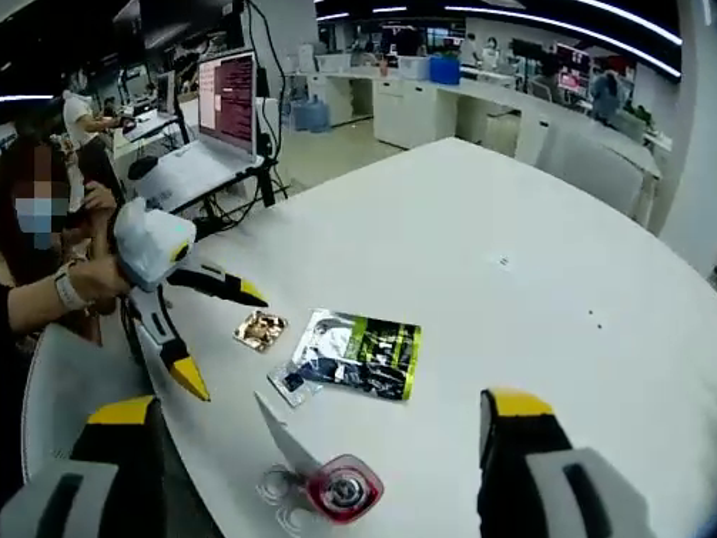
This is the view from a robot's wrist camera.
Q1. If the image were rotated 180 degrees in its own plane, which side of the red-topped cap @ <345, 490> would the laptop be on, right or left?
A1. right

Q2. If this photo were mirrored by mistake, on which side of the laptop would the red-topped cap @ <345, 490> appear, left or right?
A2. left

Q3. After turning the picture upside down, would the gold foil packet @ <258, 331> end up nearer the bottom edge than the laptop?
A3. no

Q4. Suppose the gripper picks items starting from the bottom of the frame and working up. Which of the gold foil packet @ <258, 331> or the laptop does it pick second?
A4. the laptop

